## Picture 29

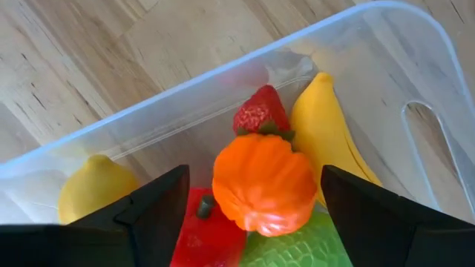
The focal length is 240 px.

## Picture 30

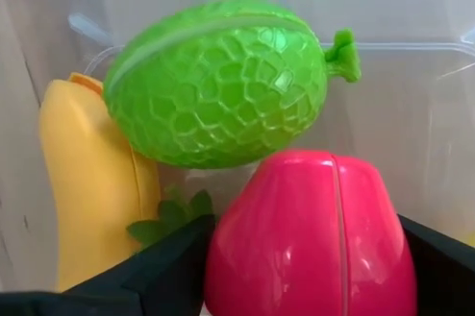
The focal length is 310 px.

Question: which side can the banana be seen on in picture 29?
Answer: right

